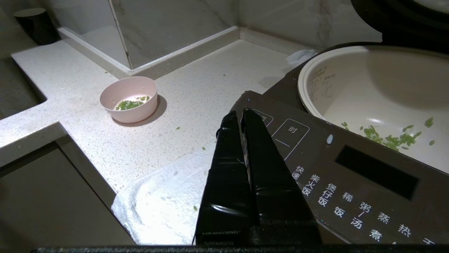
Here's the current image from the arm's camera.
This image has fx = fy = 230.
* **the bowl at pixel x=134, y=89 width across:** 11.9 centimetres
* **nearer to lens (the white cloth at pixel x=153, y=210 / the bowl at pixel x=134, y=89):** the white cloth
